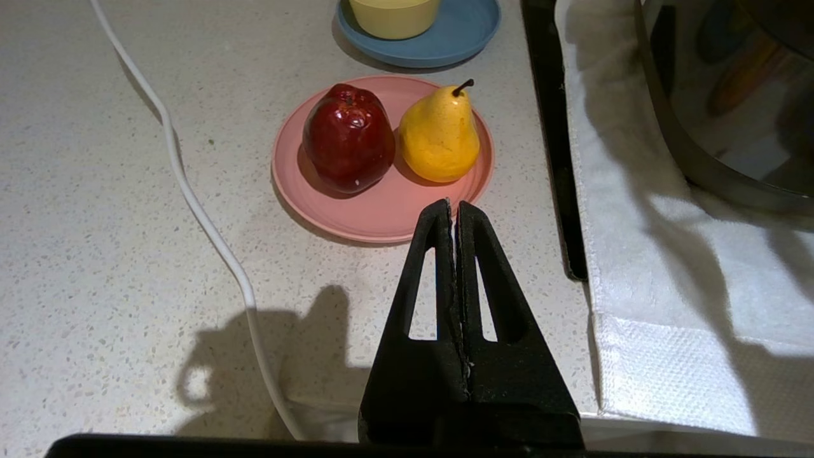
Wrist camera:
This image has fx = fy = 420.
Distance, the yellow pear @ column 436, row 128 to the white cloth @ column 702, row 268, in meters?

0.24 m.

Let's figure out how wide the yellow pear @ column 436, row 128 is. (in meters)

0.06 m.

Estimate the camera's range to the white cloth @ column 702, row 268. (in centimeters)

33 cm.

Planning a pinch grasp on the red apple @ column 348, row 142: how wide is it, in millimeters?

70 mm.

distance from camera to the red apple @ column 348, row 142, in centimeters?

32 cm.

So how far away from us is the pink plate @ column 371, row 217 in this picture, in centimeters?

36 cm.

